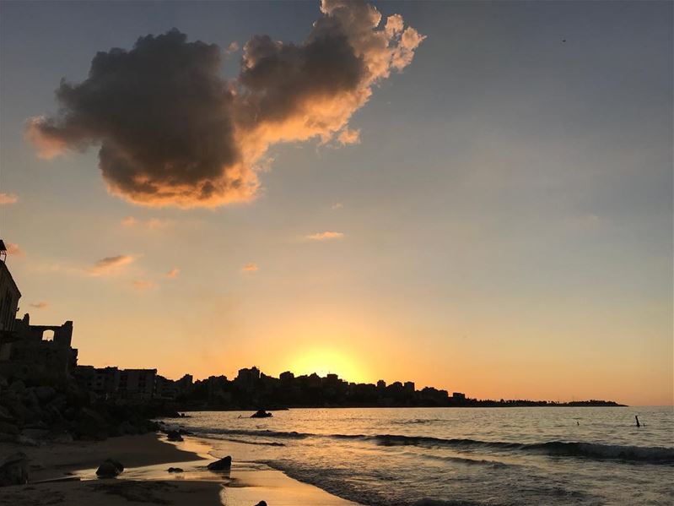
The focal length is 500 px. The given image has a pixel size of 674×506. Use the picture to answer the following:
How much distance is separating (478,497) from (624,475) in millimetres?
14388

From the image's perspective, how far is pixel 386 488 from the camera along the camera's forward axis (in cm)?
2544

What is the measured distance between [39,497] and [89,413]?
118 feet

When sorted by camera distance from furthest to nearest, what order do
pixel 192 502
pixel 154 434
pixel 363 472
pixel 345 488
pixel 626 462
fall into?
pixel 154 434
pixel 626 462
pixel 363 472
pixel 345 488
pixel 192 502

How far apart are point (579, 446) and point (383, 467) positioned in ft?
75.3

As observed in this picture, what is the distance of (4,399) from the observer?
44.3m

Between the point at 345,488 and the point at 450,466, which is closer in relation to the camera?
the point at 345,488

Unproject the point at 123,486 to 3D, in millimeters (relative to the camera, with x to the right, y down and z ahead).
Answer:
(-8318, 9104, 19386)

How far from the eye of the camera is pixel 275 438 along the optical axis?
66.3 metres

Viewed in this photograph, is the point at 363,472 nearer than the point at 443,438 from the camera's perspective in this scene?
Yes

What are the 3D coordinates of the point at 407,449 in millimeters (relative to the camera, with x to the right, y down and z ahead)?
(7018, 19448, 49260)

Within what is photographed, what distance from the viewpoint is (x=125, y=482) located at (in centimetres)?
2068

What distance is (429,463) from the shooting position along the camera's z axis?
37.5 metres

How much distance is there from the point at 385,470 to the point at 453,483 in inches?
260

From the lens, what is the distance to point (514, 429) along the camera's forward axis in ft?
259

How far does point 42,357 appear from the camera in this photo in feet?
254

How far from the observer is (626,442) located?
178ft

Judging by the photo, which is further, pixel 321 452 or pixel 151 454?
pixel 321 452

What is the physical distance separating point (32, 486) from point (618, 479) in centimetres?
3064

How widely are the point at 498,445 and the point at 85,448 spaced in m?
38.5

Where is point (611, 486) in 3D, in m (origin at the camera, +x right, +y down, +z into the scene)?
(15.01, 12.70, 27.17)

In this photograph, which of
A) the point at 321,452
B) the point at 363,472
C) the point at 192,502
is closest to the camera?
the point at 192,502

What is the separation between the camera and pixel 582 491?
25.3 meters
